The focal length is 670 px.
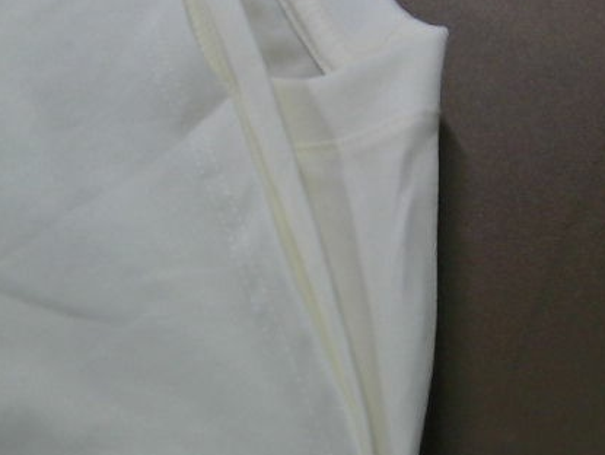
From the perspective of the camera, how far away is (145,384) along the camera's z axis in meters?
0.220

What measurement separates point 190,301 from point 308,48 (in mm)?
89

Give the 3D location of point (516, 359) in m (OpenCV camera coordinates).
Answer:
(0.062, 0.038, 0.195)

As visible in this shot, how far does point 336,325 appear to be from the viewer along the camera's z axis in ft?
0.633

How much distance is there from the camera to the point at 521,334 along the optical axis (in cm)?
19.5

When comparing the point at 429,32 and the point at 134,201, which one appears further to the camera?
the point at 134,201

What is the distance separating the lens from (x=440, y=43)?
20.1cm

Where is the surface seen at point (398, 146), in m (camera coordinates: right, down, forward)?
(0.029, -0.024, 0.200)

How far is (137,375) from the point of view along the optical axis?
0.221 meters

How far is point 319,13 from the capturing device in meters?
0.211

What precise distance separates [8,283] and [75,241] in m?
0.029

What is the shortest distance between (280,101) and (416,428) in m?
0.106

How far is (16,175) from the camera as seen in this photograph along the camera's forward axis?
0.775ft

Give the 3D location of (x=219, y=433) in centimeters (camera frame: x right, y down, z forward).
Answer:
(-2.6, 6.3, 20.9)

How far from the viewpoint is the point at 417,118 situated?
199mm

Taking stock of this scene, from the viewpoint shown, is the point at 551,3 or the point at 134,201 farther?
the point at 134,201

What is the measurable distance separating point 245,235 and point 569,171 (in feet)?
0.324

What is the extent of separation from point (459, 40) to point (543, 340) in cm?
9.2

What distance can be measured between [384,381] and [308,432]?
3.0 cm

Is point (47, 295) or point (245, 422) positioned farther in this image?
point (47, 295)

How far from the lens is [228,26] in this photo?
0.218m
